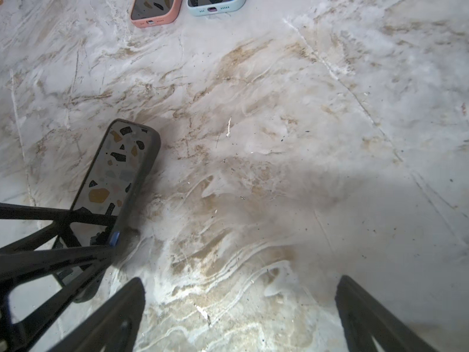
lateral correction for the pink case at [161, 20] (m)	left: 0.097
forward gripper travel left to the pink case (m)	0.244
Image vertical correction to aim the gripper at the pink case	up
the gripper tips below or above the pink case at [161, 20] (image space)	below
